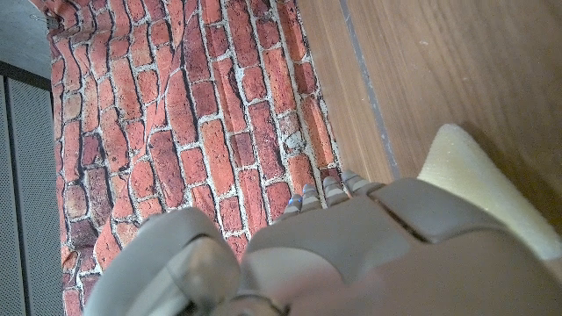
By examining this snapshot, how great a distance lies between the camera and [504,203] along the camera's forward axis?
96 millimetres

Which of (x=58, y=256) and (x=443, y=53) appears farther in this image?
(x=58, y=256)

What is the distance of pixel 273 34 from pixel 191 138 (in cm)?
34.3

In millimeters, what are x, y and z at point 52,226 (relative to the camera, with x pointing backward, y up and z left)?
(-1040, -307, 1195)

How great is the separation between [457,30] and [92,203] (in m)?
0.797

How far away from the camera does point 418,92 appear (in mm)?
163

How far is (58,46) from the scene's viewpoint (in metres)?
0.661

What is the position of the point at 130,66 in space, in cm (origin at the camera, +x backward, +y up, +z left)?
(-59.9, 27.4, 44.9)

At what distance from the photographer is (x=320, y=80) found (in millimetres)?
500

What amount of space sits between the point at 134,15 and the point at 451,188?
0.915 m

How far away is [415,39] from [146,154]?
574mm

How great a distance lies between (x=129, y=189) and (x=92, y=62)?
42.8 cm

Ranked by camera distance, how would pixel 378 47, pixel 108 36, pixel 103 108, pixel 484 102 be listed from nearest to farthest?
pixel 484 102
pixel 378 47
pixel 103 108
pixel 108 36

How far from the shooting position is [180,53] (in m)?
0.537

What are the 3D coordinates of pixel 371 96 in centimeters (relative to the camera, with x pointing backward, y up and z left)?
(-24.7, 7.8, -12.0)

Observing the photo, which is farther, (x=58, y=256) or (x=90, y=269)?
(x=58, y=256)

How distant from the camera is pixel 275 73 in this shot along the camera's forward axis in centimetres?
52.3

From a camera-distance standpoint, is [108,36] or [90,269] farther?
[108,36]

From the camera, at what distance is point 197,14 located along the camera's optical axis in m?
0.547

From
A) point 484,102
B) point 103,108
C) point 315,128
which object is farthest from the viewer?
point 103,108

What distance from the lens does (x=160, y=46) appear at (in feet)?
1.992

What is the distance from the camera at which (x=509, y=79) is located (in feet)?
0.321

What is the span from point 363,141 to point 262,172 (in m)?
0.257
